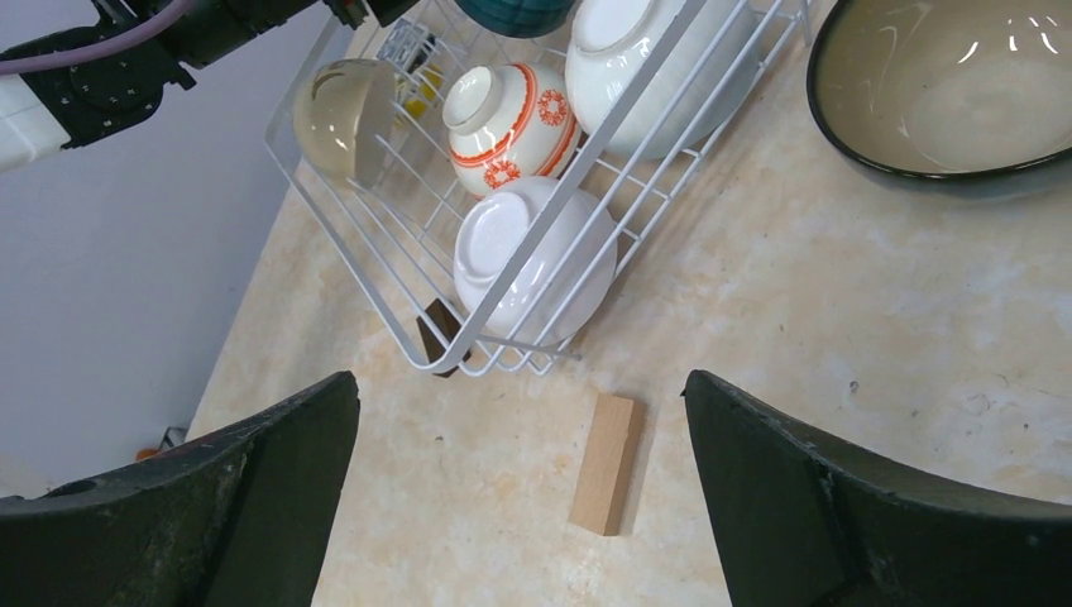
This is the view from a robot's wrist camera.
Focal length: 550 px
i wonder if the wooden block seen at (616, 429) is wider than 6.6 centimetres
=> no
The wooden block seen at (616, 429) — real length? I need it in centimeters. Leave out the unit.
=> 7
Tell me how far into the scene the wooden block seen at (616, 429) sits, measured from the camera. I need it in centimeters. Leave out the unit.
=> 31
